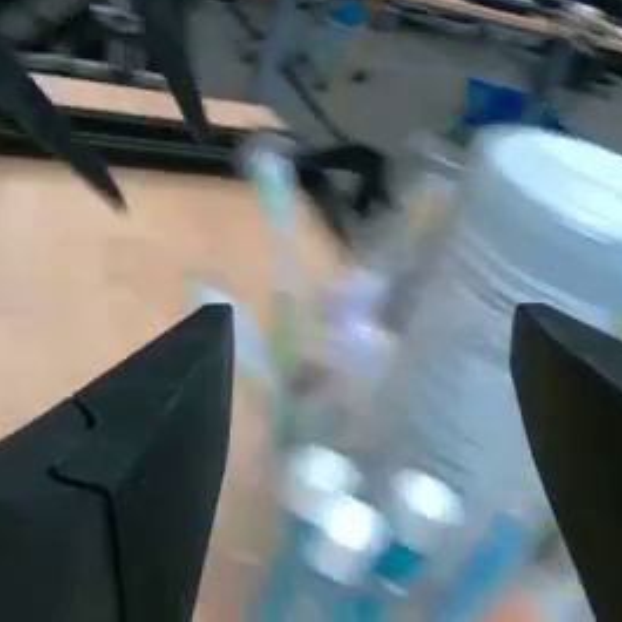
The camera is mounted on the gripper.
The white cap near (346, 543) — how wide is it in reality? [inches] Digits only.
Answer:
1.0
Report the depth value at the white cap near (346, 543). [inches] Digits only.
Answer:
10.8
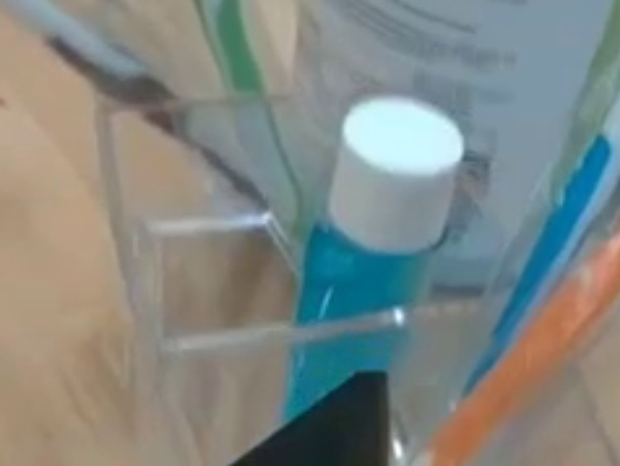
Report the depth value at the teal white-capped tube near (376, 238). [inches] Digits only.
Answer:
6.1
